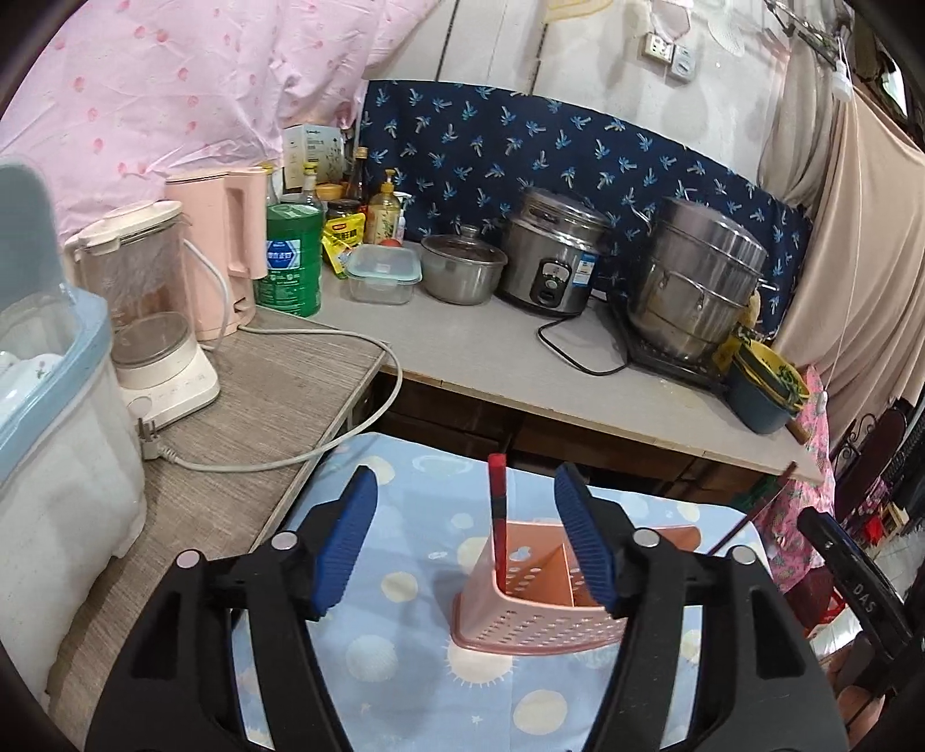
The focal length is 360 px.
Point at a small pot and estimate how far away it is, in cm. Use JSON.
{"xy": [461, 267], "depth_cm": 68.9}
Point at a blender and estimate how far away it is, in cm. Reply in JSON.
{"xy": [165, 393], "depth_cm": 29.8}
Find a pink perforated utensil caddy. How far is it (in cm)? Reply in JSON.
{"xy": [544, 612], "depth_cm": 18.8}
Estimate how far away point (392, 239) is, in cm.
80.6
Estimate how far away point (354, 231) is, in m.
0.754
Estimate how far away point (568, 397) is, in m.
0.558
